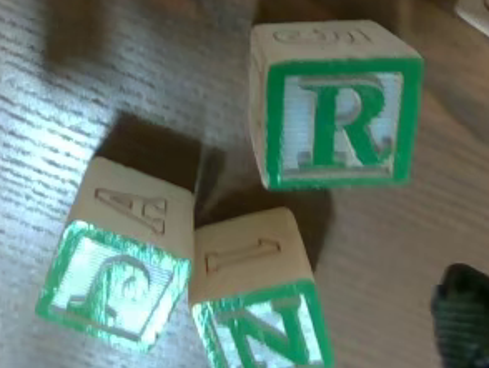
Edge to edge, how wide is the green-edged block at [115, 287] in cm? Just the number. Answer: 2.9
